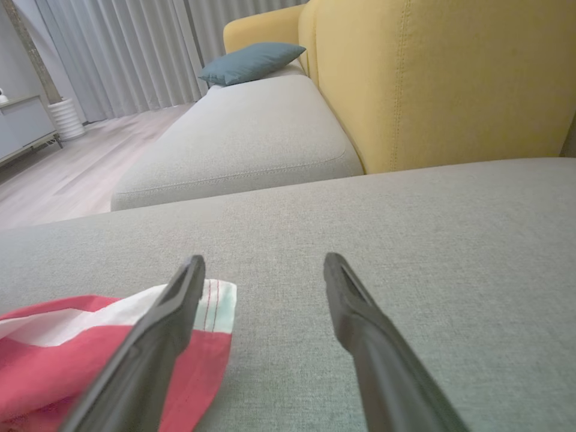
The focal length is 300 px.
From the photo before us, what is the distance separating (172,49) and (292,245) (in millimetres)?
3776

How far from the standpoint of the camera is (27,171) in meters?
2.194

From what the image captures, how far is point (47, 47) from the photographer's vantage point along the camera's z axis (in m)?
3.056

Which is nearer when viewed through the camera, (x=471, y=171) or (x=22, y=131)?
(x=471, y=171)

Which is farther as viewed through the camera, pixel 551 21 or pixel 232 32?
pixel 232 32

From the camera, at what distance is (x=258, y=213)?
1.160ft

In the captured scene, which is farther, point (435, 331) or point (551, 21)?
point (551, 21)

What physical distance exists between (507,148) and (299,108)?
51.2cm

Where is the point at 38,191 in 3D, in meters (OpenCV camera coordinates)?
(-1.584, -0.165, 1.726)

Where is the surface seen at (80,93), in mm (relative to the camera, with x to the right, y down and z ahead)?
(-2535, -1506, 3469)

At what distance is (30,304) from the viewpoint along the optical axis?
0.261 meters

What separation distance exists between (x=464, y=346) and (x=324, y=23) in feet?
3.893

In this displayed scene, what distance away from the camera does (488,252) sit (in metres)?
0.249

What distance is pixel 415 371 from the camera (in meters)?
0.063

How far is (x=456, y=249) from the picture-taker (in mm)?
257

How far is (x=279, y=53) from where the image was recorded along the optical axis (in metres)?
1.593

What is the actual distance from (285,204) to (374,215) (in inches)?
4.14

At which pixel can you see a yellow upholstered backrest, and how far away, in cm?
(444, 78), 45.8 cm
